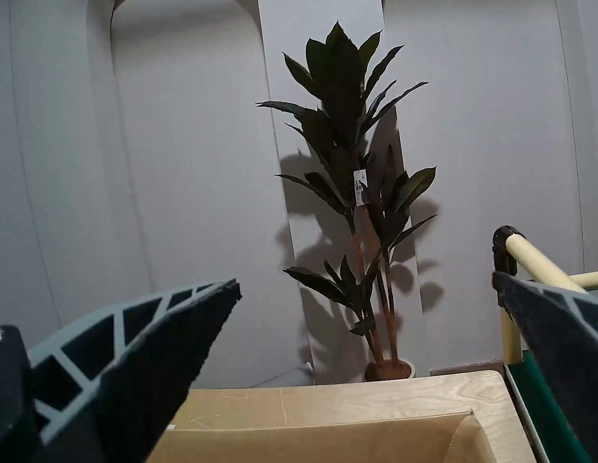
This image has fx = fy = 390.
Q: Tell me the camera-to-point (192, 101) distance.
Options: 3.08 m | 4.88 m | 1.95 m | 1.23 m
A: 1.95 m
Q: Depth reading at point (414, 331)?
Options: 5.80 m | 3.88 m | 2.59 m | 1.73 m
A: 1.73 m
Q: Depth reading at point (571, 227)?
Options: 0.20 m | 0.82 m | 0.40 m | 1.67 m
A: 1.67 m
